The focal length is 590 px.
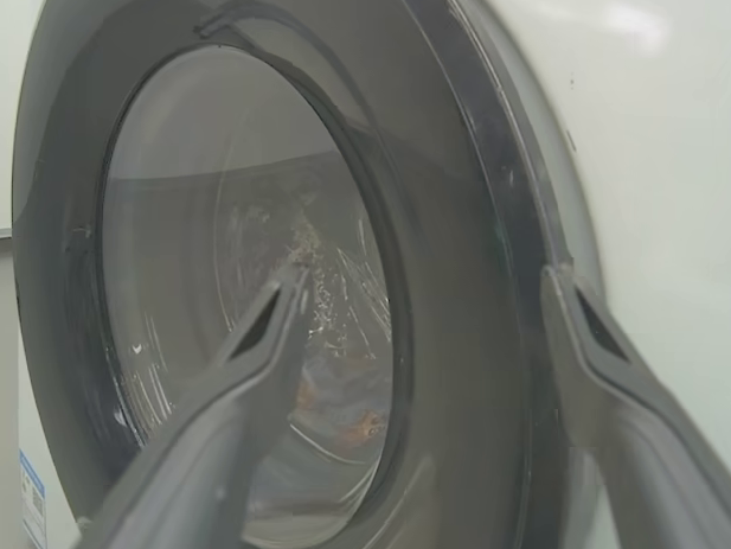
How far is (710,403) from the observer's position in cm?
19.6

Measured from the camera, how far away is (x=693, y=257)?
0.19 m

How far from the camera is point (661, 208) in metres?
0.19

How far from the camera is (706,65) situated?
0.17 m

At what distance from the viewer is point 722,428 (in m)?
0.20

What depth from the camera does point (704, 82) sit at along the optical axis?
17.6cm

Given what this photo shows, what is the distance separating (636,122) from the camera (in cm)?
19.3

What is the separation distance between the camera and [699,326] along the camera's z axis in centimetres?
19.6

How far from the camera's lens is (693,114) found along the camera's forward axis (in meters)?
0.18
